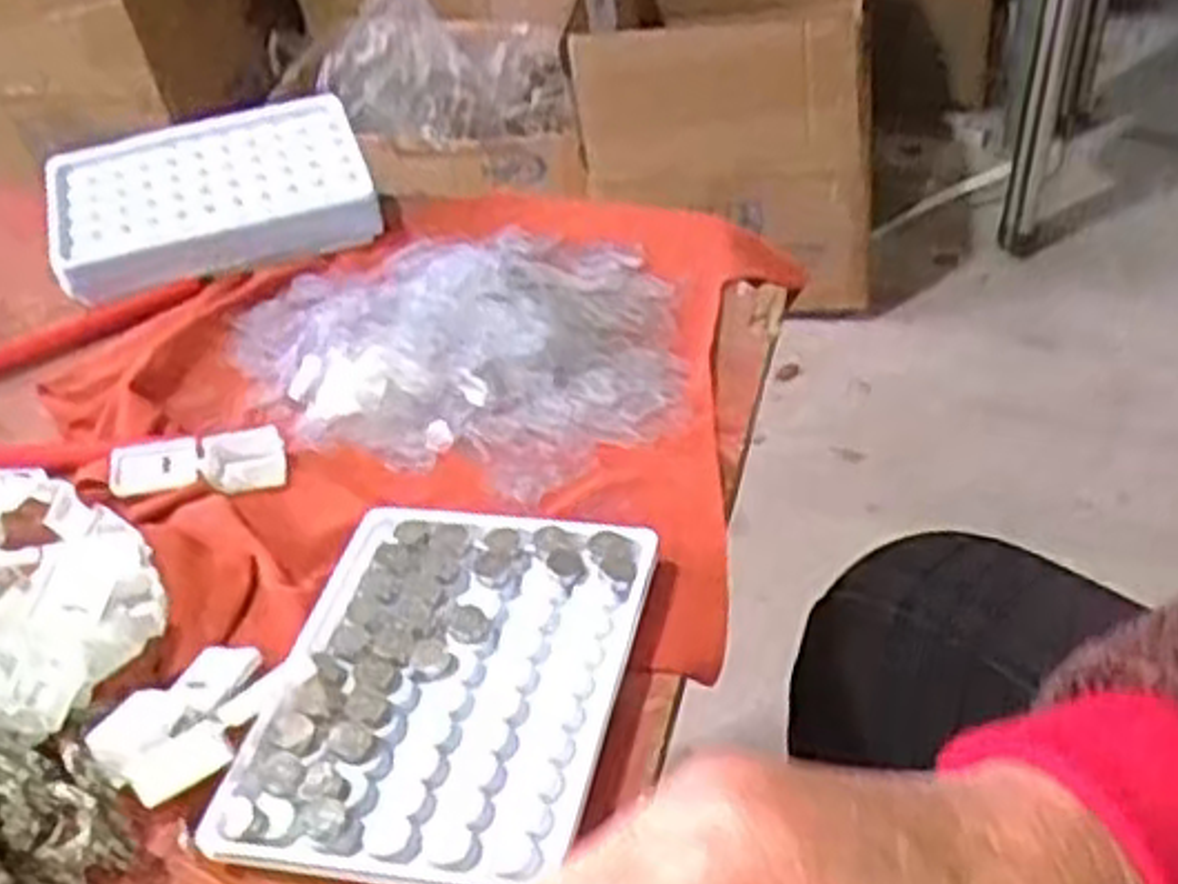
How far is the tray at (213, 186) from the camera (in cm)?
56.9
